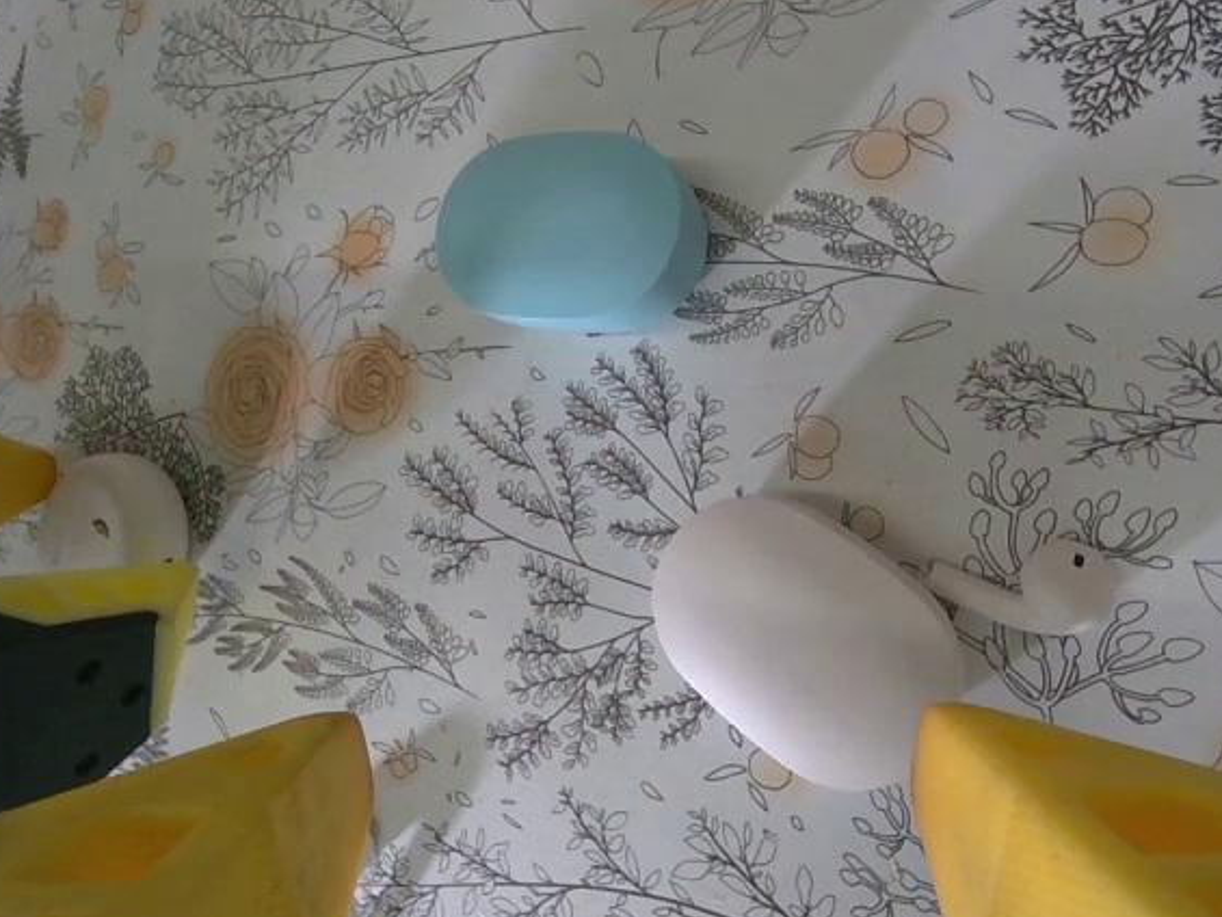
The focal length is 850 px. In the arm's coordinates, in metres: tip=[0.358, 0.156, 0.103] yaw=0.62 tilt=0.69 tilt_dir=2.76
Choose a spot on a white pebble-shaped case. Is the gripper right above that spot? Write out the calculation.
White pebble-shaped case: at (809, 636)
Going straight down, the gripper lands at: (779, 671)
Error right in the picture ≈ 0.005 m
Error up in the picture ≈ 0.006 m
Picture right, in the arm's axes = (cos(yaw), sin(yaw)) = (cos(0.62), sin(0.62)) = (0.814, 0.581)
Picture up, in the arm's axes = (-sin(yaw), cos(yaw)) = (-0.581, 0.814)
Move = error right · picture right + error up · picture up = 0.005 · (0.814, 0.581) + 0.006 · (-0.581, 0.814) = (0.001, 0.008) m
New position = tip + move = (0.358, 0.156) + (0.001, 0.008) = (0.359, 0.164) m
Length of the move = √(0.001² + 0.008²) = 0.008 m
Lined up (within 0.02 m)? 0.008 < 0.02, so yes
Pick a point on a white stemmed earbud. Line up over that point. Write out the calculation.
White stemmed earbud: at (1037, 587)
Going straight down, the gripper lands at: (779, 671)
Error right in the picture ≈ 0.042 m
Error up in the picture ≈ 0.013 m
Picture right, in the arm's axes = (cos(yaw), sin(yaw)) = (cos(0.62), sin(0.62)) = (0.814, 0.581)
Picture up, in the arm's axes = (-sin(yaw), cos(yaw)) = (-0.581, 0.814)
Move = error right · picture right + error up · picture up = 0.042 · (0.814, 0.581) + 0.013 · (-0.581, 0.814) = (0.027, 0.035) m
New position = tip + move = (0.358, 0.156) + (0.027, 0.035) = (0.385, 0.191) m
Length of the move = √(0.027² + 0.035²) = 0.044 m
Lined up before the move (within 0.02 m)? 0.044 ≥ 0.02, so no
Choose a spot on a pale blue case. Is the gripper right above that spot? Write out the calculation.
Pale blue case: at (572, 230)
Going straight down, the gripper lands at: (779, 671)
Error right in the picture ≈ -0.039 m
Error up in the picture ≈ 0.086 m
Picture right, in the arm's axes = (cos(yaw), sin(yaw)) = (cos(0.62), sin(0.62)) = (0.814, 0.581)
Picture up, in the arm's axes = (-sin(yaw), cos(yaw)) = (-0.581, 0.814)
Move = error right · picture right + error up · picture up = -0.039 · (0.814, 0.581) + 0.086 · (-0.581, 0.814) = (-0.082, 0.047) m
New position = tip + move = (0.358, 0.156) + (-0.082, 0.047) = (0.276, 0.203) m
Length of the move = √((-0.082)² + 0.047²) = 0.095 m
Lined up (within 0.02 m)? 0.095 ≥ 0.02, so no
